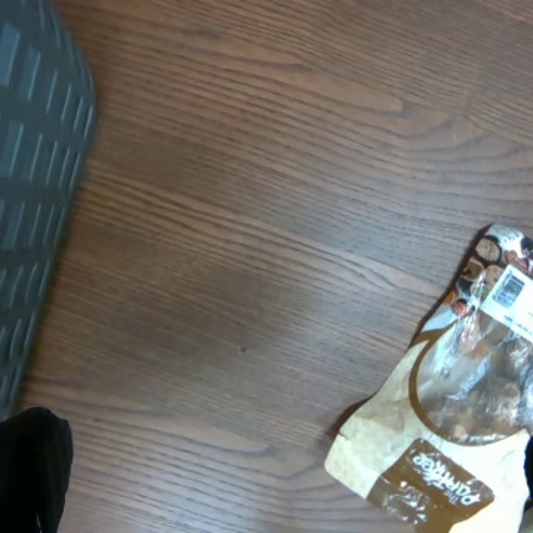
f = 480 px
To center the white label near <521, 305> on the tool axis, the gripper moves 0.163 metres right and 0.104 metres down.
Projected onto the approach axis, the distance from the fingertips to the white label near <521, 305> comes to 0.228 metres.
